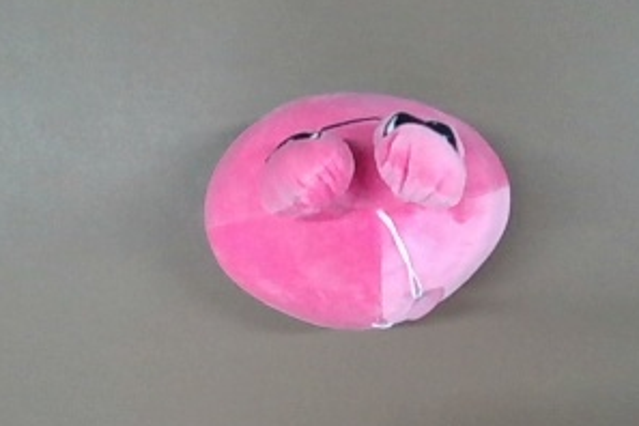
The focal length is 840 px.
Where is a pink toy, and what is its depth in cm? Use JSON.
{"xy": [353, 207], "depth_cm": 46.4}
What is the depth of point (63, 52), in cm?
58.8
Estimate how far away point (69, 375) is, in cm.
62.7
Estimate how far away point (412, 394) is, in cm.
62.7
